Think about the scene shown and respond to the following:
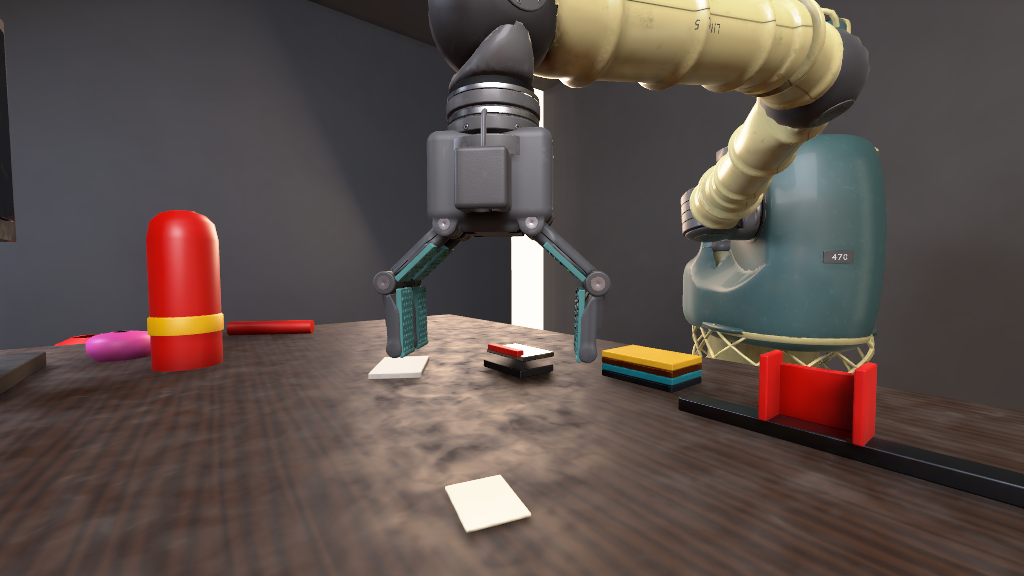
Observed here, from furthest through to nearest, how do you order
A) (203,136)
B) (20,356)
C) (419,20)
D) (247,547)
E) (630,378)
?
(419,20), (203,136), (20,356), (630,378), (247,547)

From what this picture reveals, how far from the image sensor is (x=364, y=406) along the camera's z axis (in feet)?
1.652

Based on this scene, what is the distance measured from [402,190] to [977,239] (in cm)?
269.1

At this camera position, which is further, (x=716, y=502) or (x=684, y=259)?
(x=684, y=259)

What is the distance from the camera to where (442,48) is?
272 mm

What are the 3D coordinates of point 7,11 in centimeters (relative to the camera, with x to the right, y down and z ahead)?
(-195.0, -106.9, 158.8)

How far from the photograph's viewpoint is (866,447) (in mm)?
349

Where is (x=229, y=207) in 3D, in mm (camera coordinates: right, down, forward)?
(-1405, -400, 2043)

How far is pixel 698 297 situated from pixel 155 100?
2.418m

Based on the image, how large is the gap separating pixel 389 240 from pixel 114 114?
1315 mm

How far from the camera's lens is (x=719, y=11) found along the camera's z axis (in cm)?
33.4

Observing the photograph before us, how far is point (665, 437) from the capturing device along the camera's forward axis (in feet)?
1.336

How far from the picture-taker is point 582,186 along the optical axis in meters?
3.076

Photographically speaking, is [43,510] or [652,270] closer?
[43,510]

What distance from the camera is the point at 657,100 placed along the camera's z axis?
2567 mm

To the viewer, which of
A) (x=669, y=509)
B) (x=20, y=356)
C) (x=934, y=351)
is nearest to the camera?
(x=669, y=509)

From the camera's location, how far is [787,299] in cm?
92.7

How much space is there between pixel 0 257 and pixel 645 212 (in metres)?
3.067

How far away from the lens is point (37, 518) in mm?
278

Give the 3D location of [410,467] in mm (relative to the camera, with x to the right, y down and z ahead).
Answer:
(-86, 152, 348)

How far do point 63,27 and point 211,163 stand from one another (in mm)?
672

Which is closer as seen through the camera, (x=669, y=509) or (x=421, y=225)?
(x=669, y=509)

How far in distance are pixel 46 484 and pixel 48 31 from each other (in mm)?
2332
